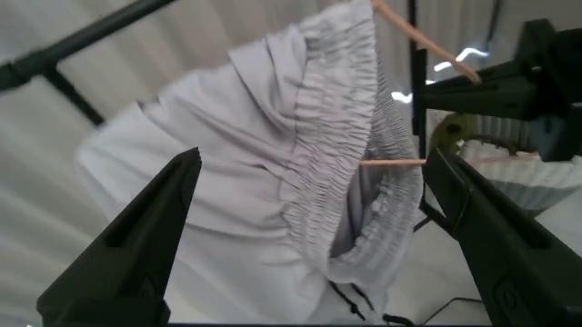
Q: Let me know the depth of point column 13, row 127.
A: 100.3 centimeters
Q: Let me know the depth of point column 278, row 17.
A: 118.9 centimeters
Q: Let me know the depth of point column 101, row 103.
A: 108.2 centimeters
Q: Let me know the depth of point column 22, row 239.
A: 121.4 centimeters
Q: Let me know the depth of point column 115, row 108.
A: 111.5 centimeters
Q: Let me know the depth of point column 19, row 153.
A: 106.1 centimeters
